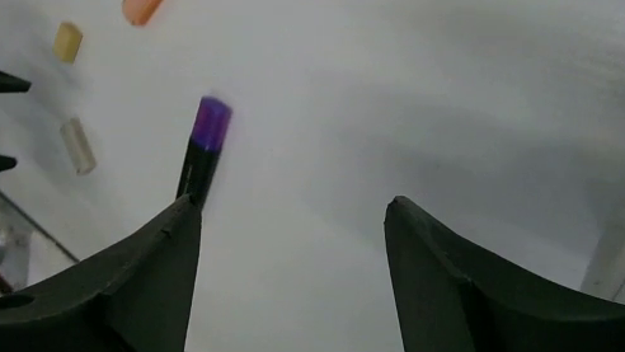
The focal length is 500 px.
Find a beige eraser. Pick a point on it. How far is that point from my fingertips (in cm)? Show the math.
Where the fingertips would meet: at (293, 206), depth ≈ 14.9 cm
Beige eraser: at (69, 37), depth ≈ 46.8 cm
Forward = object depth − fingertip depth = 46.8 − 14.9 = 31.9 cm
Right of the fingertips ≈ -21.7 cm
Down from the fingertips ≈ -11.2 cm
Total distance = √(forward² + right² + down²) = √(31.9² + (-21.7)² + (-11.2)²) = 40.2 cm
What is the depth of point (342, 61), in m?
0.311
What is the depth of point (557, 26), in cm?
24.0
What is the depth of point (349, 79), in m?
0.309
